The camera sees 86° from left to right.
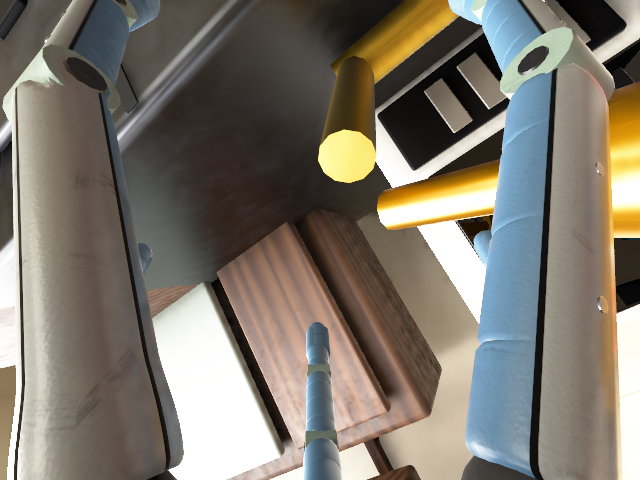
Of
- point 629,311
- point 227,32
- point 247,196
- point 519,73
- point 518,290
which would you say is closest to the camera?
point 518,290

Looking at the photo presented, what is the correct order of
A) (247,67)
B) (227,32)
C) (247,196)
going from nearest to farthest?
1. (227,32)
2. (247,67)
3. (247,196)

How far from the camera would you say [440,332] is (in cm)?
122.5

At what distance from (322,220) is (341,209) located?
0.464 ft

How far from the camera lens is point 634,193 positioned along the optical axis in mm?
162

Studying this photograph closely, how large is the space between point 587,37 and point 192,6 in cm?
46.6

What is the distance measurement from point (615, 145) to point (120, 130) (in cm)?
43.7

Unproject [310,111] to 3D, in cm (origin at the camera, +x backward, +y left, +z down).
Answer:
(-51.5, 1.4, -19.4)

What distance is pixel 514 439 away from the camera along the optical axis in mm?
36

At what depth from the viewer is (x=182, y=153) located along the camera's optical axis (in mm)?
458

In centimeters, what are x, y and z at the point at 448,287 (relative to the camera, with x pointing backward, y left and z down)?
(-121.9, -45.9, 17.0)

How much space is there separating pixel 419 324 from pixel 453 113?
0.932 m

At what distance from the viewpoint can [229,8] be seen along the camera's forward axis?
32.6 centimetres

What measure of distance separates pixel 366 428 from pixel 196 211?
662 mm

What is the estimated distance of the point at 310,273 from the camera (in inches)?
34.11

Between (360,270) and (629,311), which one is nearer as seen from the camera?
(629,311)

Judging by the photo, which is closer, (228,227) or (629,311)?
(629,311)

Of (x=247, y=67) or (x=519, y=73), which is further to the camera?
(x=247, y=67)

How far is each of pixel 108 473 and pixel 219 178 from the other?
0.557 meters

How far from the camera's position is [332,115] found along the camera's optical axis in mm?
275

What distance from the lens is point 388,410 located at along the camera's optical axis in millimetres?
780

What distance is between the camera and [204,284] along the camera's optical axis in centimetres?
100.8

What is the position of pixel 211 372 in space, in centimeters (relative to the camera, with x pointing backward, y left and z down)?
(-98.5, 31.3, 38.3)
